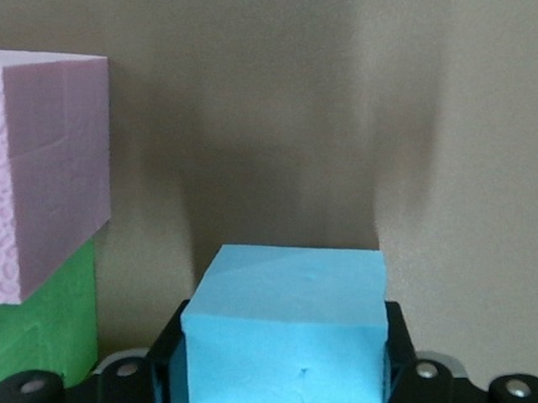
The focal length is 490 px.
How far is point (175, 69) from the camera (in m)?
0.168
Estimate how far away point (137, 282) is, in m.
0.186
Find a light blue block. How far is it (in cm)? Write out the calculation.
Location: (284, 324)
Endpoints: (188, 350), (384, 354)
Apparent size = √((384 − 188)² + (354 − 350)²) = 196 px
Actual size ≈ 5.3 cm
Distance = focal length × actual size ÷ apparent size = 490 × 5.3 ÷ 196 = 13.2 cm
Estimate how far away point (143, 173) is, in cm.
17.6
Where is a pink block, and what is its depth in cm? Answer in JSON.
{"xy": [11, 122], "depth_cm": 11.6}
